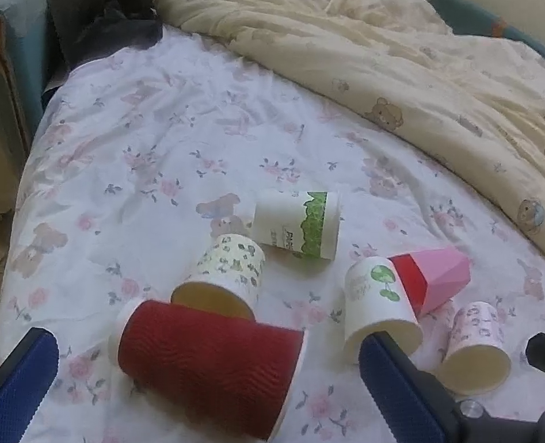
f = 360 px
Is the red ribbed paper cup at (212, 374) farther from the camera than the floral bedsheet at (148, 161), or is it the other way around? Farther: the floral bedsheet
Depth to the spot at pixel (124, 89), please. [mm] About 517 mm.
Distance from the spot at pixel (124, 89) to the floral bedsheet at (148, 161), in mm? Roughly 193 mm.
